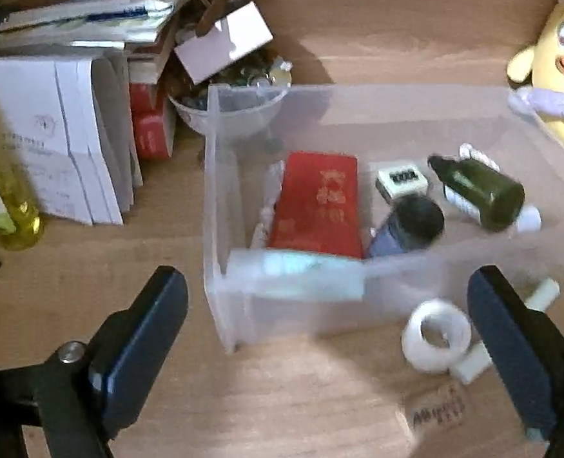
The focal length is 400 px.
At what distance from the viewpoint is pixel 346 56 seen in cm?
36.9

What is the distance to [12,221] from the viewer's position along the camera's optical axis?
0.240 metres

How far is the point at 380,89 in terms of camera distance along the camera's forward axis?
0.275m

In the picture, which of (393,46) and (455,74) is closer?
(393,46)

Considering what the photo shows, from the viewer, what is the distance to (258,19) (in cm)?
26.7

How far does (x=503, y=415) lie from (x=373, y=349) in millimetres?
91

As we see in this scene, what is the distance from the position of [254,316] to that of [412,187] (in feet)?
0.535

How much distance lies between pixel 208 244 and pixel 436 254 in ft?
0.345

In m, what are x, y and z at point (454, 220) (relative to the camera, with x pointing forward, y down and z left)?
(0.280, -0.004, -0.129)

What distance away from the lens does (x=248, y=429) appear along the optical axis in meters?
0.194

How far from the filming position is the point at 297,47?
14.07 inches

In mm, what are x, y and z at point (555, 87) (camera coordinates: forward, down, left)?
(309, -133, -274)

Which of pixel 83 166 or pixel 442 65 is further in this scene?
pixel 442 65

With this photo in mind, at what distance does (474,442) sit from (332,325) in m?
0.110

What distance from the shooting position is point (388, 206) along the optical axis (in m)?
0.296

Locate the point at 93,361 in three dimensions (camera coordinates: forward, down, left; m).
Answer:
(0.075, 0.030, 0.041)

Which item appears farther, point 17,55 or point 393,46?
point 393,46

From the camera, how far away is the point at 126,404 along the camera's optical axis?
2.95 inches

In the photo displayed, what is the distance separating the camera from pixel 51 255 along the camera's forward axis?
0.852 ft

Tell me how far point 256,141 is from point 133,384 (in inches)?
9.64

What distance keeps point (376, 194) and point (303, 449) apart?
19.7 cm

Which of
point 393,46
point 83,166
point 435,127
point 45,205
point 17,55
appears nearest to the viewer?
point 17,55

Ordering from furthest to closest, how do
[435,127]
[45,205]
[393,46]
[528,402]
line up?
[393,46]
[435,127]
[45,205]
[528,402]
